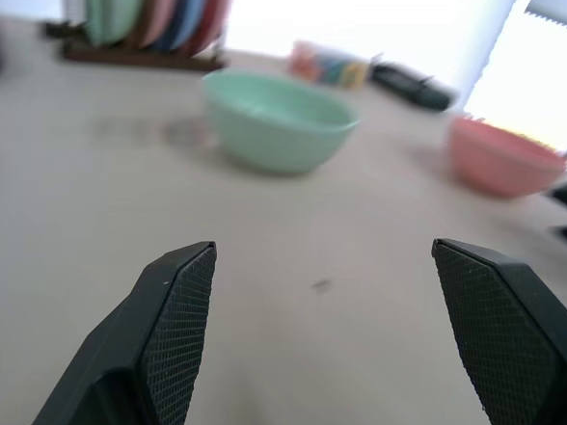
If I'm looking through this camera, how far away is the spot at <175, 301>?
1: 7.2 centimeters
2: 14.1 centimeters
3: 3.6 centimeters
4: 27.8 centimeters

1

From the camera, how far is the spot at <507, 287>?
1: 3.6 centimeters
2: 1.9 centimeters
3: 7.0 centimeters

3

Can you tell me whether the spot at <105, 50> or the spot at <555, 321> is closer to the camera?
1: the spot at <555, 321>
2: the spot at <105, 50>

1

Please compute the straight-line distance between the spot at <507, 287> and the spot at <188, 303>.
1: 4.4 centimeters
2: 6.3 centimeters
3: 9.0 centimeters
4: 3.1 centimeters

2

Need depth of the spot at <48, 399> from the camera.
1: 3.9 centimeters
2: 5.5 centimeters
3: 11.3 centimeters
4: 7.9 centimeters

2

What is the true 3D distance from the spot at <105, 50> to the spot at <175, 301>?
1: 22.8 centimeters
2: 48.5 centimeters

2

